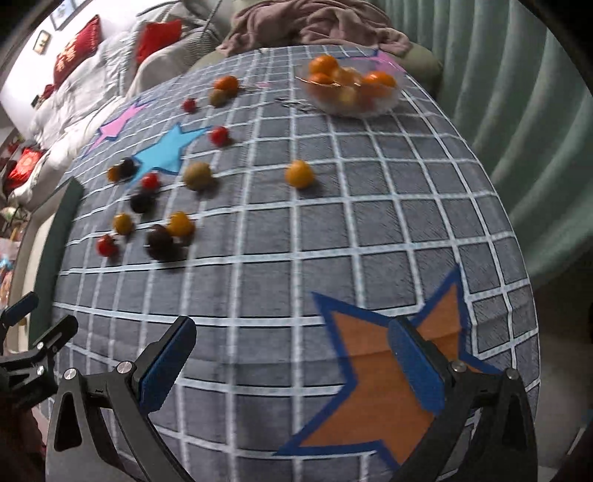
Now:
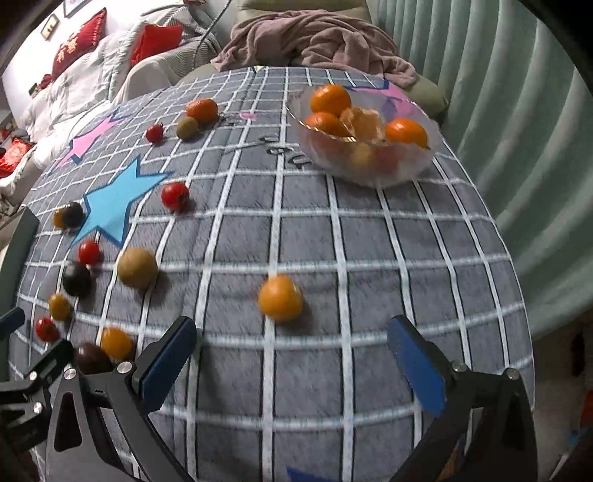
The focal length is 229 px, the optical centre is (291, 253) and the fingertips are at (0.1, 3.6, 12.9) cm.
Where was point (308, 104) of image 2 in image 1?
[308, 70]
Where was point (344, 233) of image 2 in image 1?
[340, 144]
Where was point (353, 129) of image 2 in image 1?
[339, 81]
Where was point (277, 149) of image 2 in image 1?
[289, 103]
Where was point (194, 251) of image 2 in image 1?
[238, 162]
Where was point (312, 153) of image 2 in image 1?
[313, 100]
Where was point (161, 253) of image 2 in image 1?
[213, 168]
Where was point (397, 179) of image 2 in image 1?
[376, 111]
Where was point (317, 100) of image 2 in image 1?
[313, 66]
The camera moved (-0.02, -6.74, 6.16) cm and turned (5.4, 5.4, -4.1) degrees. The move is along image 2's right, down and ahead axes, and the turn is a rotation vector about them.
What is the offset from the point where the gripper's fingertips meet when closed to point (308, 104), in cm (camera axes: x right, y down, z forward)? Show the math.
Match in image 1: (308, 70)
Lens distortion: too large to triangulate
Depth ≈ 16.6 cm
Right of the camera ≈ 1.5 cm
Down from the camera ≈ -12.9 cm
From the fingertips = (right, down, depth) - fingertips = (1.5, -12.9, 16.6) - (0.1, 3.6, 12.9) = (1.4, -16.5, 3.7) cm
Between the fingers? no
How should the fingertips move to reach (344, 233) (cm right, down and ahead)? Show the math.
Match in image 1: (340, 144)
Lens distortion: too large to triangulate
Depth ≈ 14.3 cm
Right of the camera = (x - centre x) × depth / focal length = (344 - 291) × 14.3 / 229 = 3.3 cm
Down from the camera = (y - centre y) × depth / focal length = (233 - 253) × 14.3 / 229 = -1.2 cm
From the fingertips = (right, down, depth) - fingertips = (3.3, -1.2, 14.3) - (0.1, 3.6, 12.9) = (3.2, -4.8, 1.4) cm
Between the fingers? no
